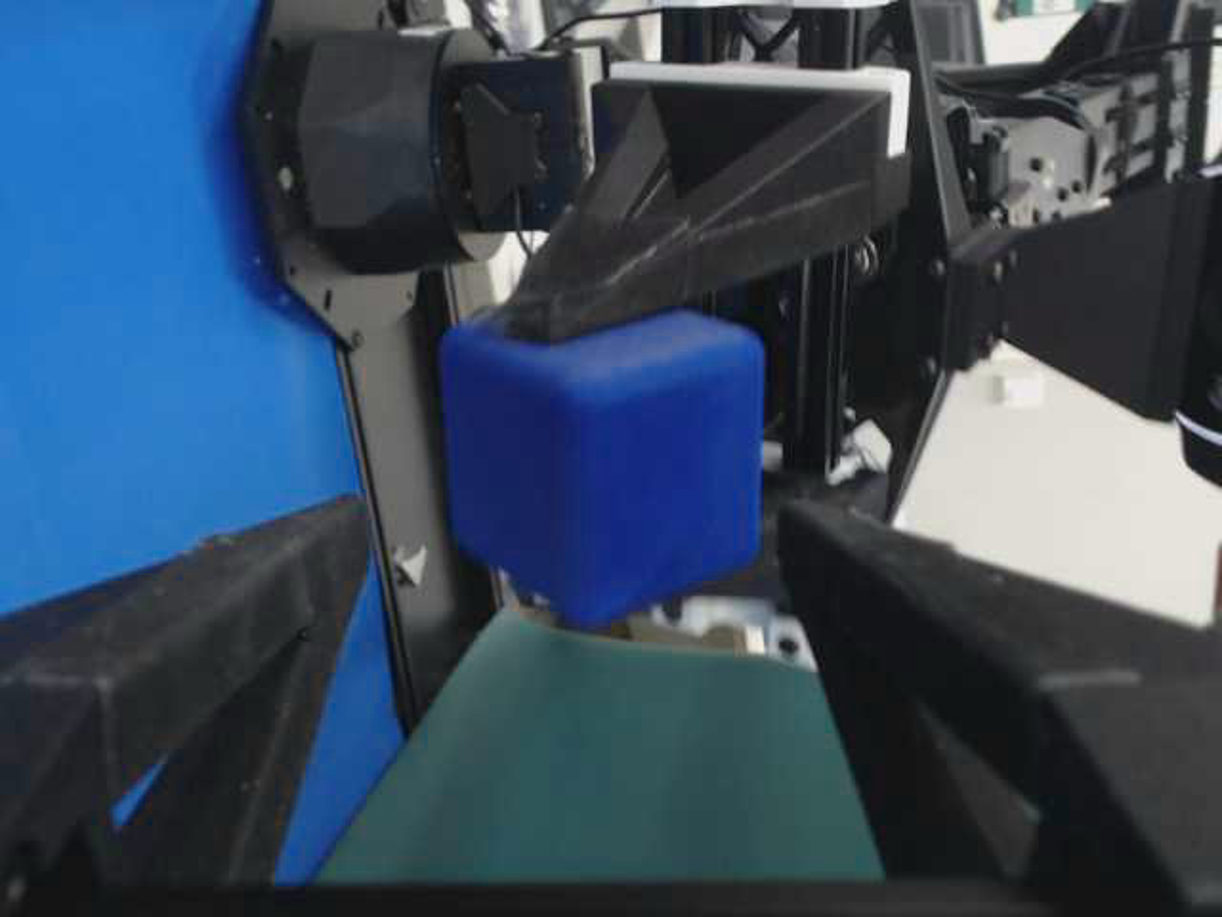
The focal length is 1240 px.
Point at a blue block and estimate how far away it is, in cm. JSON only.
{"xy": [604, 449], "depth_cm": 17.6}
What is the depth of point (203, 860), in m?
0.12
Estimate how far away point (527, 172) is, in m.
0.64
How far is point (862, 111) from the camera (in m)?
0.22
